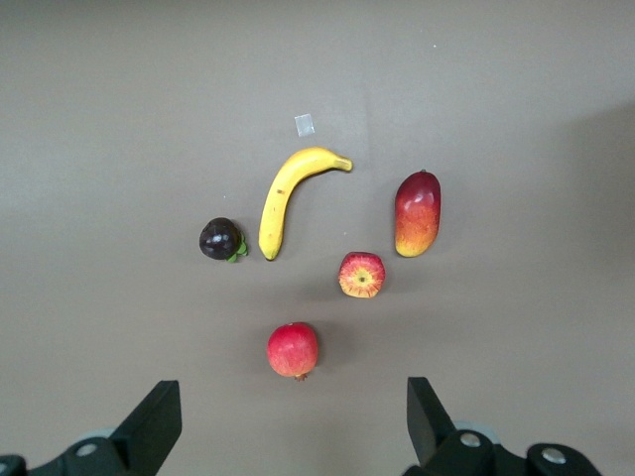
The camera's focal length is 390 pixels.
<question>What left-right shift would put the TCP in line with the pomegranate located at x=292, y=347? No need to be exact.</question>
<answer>The left/right displacement of the pomegranate located at x=292, y=347 relative to the tool tip is 31 mm left.</answer>
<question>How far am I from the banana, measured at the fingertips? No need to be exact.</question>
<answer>Measured from the fingertips, the banana is 417 mm away.</answer>
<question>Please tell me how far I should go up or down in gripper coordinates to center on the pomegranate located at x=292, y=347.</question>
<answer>The gripper's vertical error to the pomegranate located at x=292, y=347, expressed in its own frame, is 121 mm down.</answer>
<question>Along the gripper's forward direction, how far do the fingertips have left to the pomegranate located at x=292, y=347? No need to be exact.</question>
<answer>The gripper's remaining advance to be level with the pomegranate located at x=292, y=347 is 375 mm.</answer>
